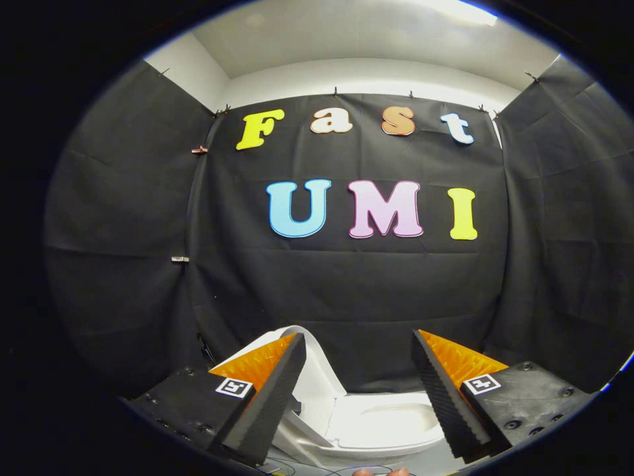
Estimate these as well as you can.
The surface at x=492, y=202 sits 85.5 centimetres from the camera.
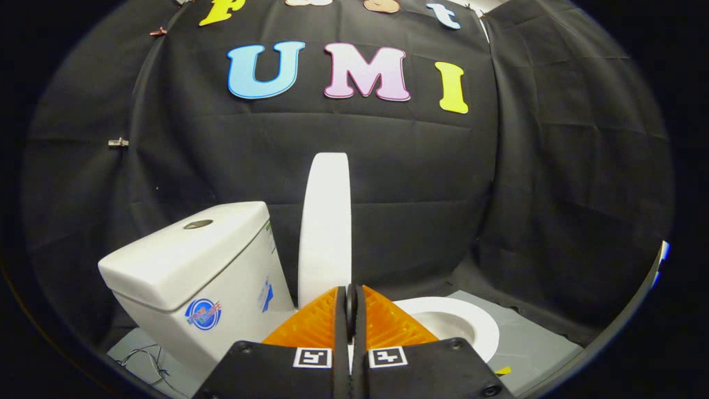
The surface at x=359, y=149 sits 77.6 centimetres from the camera.
